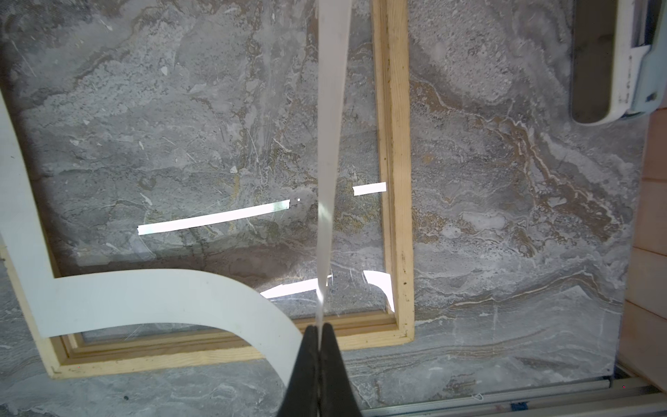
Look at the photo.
**Question:** depth from camera for the point at x=169, y=79
A rough figure will do. Reply in plain English.
**Answer:** The camera is separated from the point at x=169, y=79 by 7 inches.

**Question:** Is the camera more than 13 inches away from the point at x=160, y=192? (yes/no)
**Answer:** no

**Question:** Is the point at x=417, y=373 less than 4 inches away from where the picture was taken? (yes/no)
**Answer:** no

**Question:** How far off is the point at x=275, y=393 from whoever took this picture? A rough figure will do. Reply in plain English.
**Answer:** The point at x=275, y=393 sits 9 inches from the camera.

